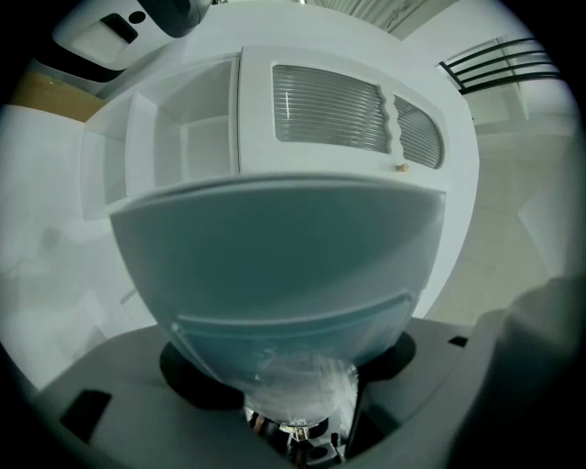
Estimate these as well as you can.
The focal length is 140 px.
How far back from the lens is the point at (354, 155) in centimeters? Digits only.
23.3

How far back from the lens is the point at (340, 144) in centimeters? Digits only.
22.6

How far back from the lens is the point at (348, 127) in centimeters? Digits only.
22.2

How far back from the lens is the point at (245, 114) in centimeters? Digits only.
18.2

